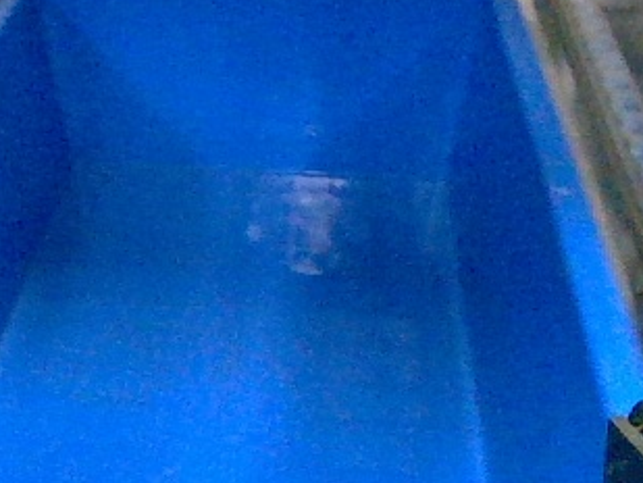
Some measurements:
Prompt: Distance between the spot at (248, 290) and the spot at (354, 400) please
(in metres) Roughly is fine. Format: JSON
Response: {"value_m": 0.12}

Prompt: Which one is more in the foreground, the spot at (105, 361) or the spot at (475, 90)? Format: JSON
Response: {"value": "spot at (105, 361)"}

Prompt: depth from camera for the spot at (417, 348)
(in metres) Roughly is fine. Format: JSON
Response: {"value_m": 0.57}

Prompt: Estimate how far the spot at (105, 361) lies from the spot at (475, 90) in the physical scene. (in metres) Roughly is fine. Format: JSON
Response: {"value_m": 0.34}

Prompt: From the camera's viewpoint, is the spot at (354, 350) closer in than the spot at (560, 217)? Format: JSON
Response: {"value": false}

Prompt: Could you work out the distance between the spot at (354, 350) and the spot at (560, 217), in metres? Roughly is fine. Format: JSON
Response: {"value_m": 0.18}

